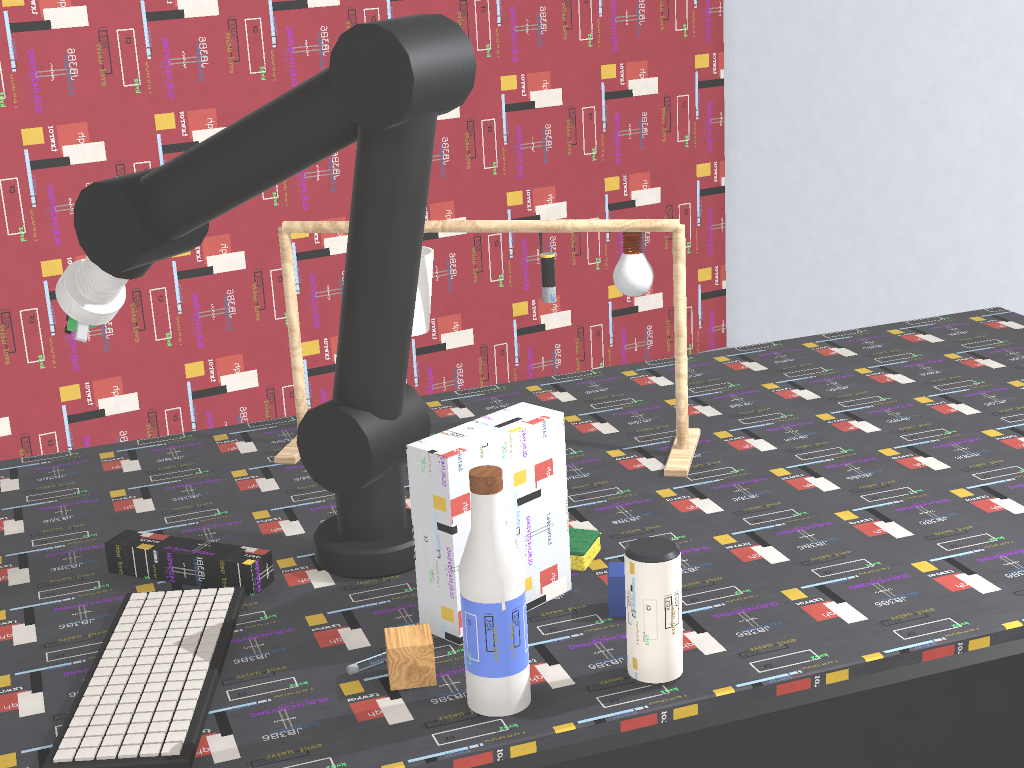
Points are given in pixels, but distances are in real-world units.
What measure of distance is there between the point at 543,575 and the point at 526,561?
0.035 metres

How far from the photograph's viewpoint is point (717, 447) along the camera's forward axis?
2.053 metres

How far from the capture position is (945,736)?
3.964ft

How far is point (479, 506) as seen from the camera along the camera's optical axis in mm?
1359

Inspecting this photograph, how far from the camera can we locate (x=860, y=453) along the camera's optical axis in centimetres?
200.4

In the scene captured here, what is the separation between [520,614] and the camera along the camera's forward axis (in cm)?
138.6

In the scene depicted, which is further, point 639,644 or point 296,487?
point 296,487

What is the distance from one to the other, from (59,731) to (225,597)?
0.923ft

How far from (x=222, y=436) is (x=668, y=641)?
38.30 inches

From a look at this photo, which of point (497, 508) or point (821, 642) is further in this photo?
point (821, 642)

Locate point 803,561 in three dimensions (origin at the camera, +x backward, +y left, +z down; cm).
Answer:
(-169.2, -32.4, 19.8)

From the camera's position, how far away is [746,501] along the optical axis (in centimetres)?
186.7

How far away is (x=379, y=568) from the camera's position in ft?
5.576

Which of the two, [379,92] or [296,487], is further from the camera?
[296,487]

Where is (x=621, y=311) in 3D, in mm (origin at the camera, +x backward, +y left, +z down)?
(-5457, -393, -260)

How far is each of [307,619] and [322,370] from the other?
11.080ft

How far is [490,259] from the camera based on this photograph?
515.1 cm
